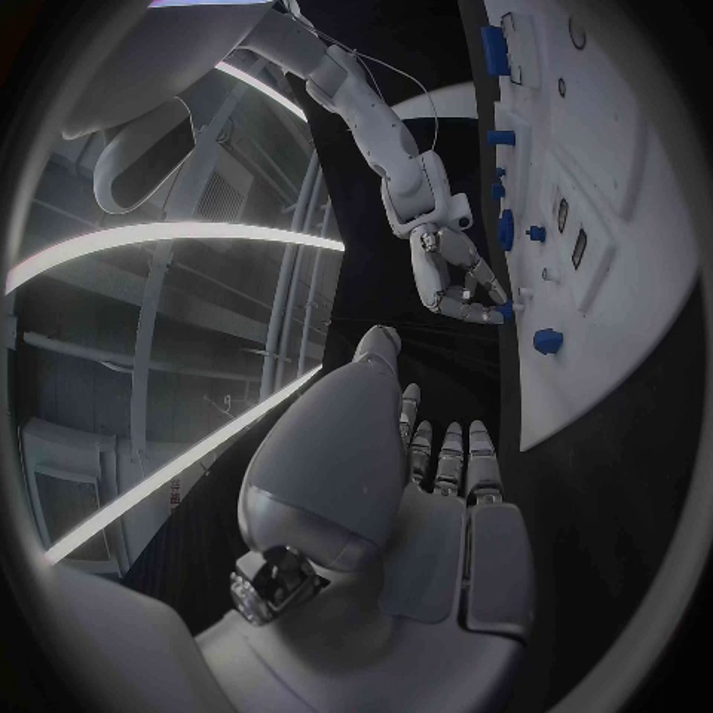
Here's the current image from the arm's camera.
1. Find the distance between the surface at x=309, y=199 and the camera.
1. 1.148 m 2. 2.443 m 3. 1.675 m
2.
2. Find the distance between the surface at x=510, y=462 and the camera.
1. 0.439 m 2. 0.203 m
2.
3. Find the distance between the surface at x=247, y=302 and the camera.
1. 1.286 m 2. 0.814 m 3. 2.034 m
3.
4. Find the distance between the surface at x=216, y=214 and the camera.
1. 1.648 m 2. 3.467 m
1.
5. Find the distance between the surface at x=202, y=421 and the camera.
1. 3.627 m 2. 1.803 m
2.
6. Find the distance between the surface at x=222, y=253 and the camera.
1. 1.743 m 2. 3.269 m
1.
